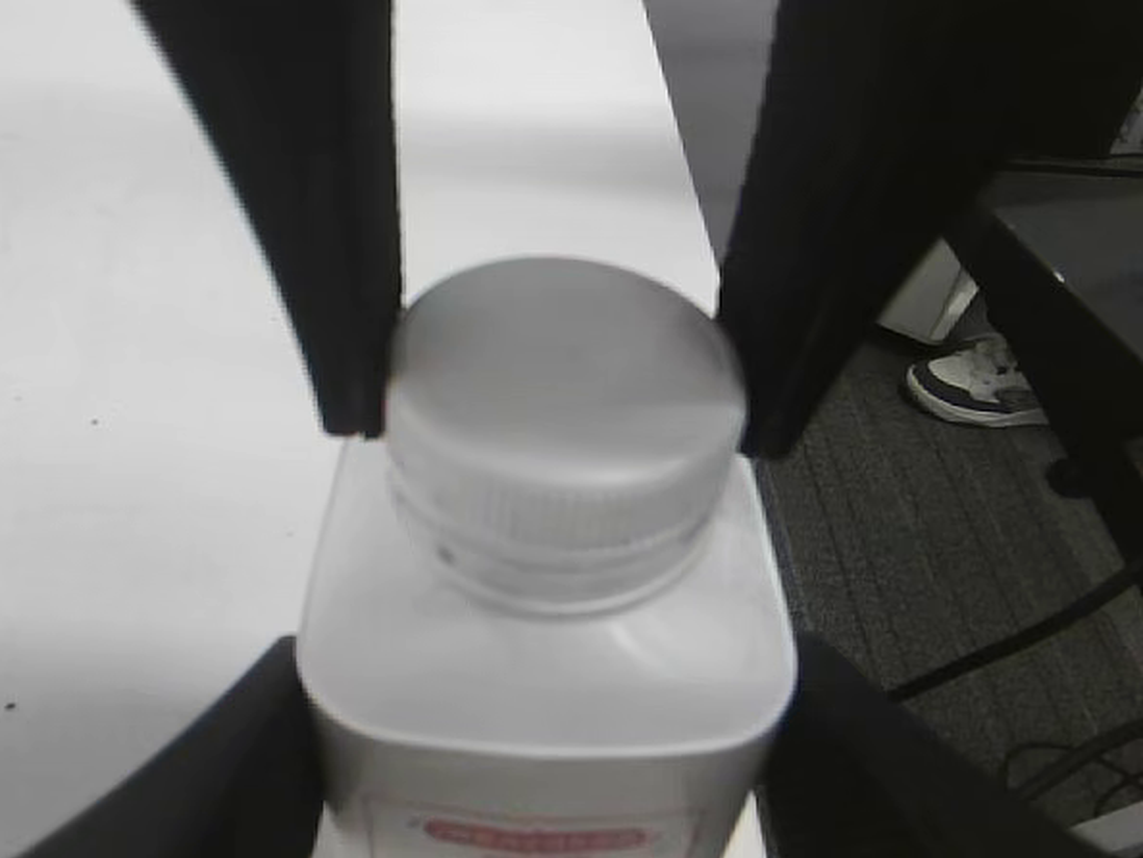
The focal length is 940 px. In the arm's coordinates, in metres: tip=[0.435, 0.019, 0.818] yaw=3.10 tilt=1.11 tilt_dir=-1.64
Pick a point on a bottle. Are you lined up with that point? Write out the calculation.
Bottle: pixel (547, 655)
Spot straight below the gripper: (548, 710)
Error right in the image ≈ -0.003 m
Error up in the image ≈ -0.005 m (as if seen from straight overhead; perspective puts the point's pixel above the landing spot)
Image right, in the arm's axes = (cos(yaw), sin(yaw)) = (cos(3.10), sin(3.10)) = (-0.999, 0.042)
Image up, in the arm's axes = (-sin(yaw), cos(yaw)) = (-0.042, -0.999)
Move = error right * image right + error up * image up = -0.003 * (-0.999, 0.042) + (-0.005) * (-0.042, -0.999) = (0.003, 0.005) m
Target = tip + move = (0.435, 0.019) + (0.003, 0.005) = (0.438, 0.024) m
Length of the move = sqrt(0.003^2 + 0.005^2) = 0.006 m
Lined up (within 0.02 m)? 0.006 < 0.02, so yes
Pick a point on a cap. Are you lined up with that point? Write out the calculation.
Cap: pixel (568, 414)
Spot straight below the gripper: (548, 710)
Error right in the image ≈ -0.002 m
Error up in the image ≈ 0.009 m
Image right, in the arm's axes = (cos(yaw), sin(yaw)) = (cos(3.10), sin(3.10)) = (-0.999, 0.042)
Image up, in the arm's axes = (-sin(yaw), cos(yaw)) = (-0.042, -0.999)
Move = error right * image right + error up * image up = -0.002 * (-0.999, 0.042) + 0.009 * (-0.042, -0.999) = (0.002, -0.009) m
Target = tip + move = (0.435, 0.019) + (0.002, -0.009) = (0.437, 0.010) m
Length of the move = sqrt(0.002^2 + (-0.009)^2) = 0.009 m
Lined up (within 0.02 m)? 0.009 < 0.02, so yes
